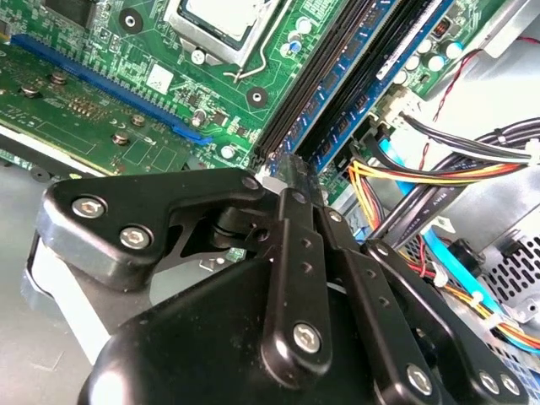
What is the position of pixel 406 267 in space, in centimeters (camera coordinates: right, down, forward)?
(4.9, 2.4, 12.0)

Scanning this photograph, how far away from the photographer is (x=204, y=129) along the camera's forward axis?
201 mm

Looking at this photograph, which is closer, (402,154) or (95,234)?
(95,234)

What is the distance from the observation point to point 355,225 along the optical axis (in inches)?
8.86

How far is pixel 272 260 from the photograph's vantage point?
0.300 ft

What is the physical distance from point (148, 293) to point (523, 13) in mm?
217

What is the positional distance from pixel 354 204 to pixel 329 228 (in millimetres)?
111

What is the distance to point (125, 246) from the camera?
0.073m

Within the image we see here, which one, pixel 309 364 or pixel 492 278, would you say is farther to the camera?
pixel 492 278

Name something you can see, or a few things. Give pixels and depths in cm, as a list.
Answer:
- processor socket [218, 21]: 16.4 cm
- dark strip [314, 65]: 17.6 cm
- motherboard [102, 109]: 16.6 cm

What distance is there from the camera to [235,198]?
111mm

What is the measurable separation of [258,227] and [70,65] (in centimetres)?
14.1

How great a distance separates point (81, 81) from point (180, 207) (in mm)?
126

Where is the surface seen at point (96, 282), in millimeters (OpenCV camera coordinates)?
(-39, 19, 75)

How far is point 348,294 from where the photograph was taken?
94 millimetres

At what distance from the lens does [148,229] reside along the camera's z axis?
0.080 metres

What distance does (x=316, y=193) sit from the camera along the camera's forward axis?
0.470 ft

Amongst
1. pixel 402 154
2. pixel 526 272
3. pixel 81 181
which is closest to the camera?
pixel 81 181
